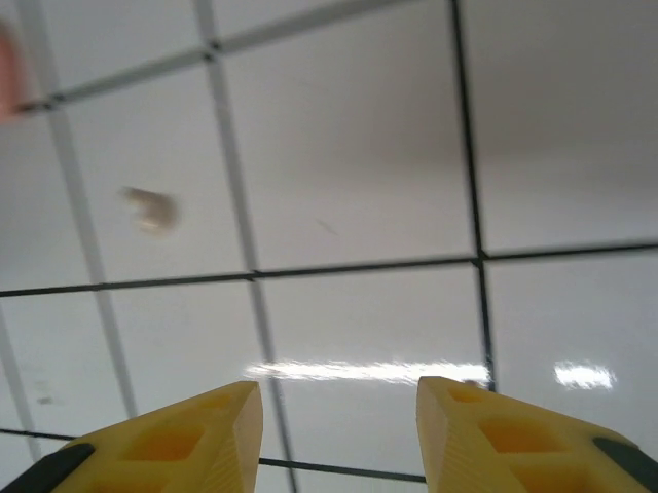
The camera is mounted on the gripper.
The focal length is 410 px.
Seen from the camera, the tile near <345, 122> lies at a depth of 0.161 m.
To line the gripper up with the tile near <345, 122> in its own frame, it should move 0.004 m to the right and 0.046 m up.
